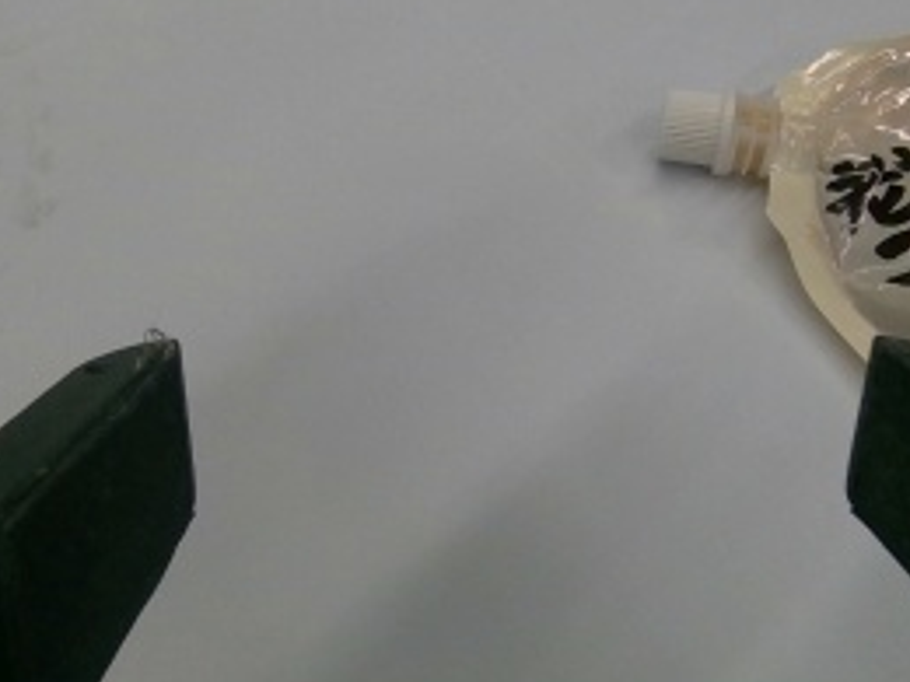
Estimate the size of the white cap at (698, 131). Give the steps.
Real span ≈ 1.6 cm
Edge pixels: (662, 127), (732, 135)
Span in pixels = √((732 − 662)² + (135 − 127)²) = 70 px
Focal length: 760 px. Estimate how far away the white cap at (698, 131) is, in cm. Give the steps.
Distance = focal length × real span / span in pixels = 760 × 1.6 / 70 = 17.4 cm
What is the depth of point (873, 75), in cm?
18.7
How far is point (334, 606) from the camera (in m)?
0.148
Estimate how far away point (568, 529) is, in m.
0.149
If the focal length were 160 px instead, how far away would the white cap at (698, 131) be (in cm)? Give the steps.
Distance = focal length × real span / span in pixels = 160 × 1.6 / 70 = 3.7 cm
